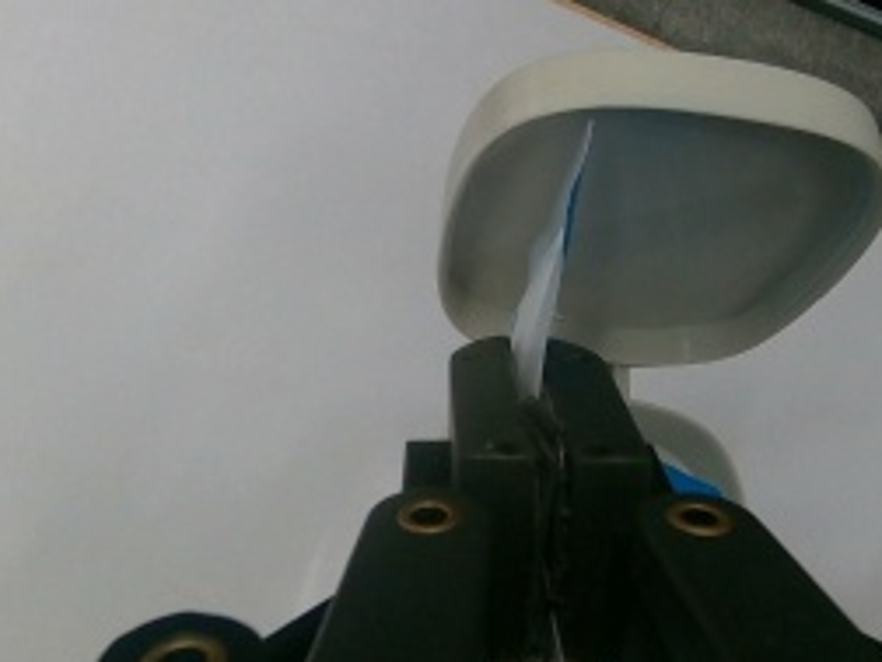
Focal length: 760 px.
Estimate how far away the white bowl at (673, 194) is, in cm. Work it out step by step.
Physical span ≈ 7.3 cm
Opposite edges: (446, 186), (877, 234)
Span in the image = √((877 - 446)² + (234 - 186)²) = 434 px
Depth = focal length · physical span / span in the image = 760 · 7.3 / 434 = 12.8 cm
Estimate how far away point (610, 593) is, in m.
0.09
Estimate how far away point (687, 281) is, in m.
0.16
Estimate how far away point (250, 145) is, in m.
0.31
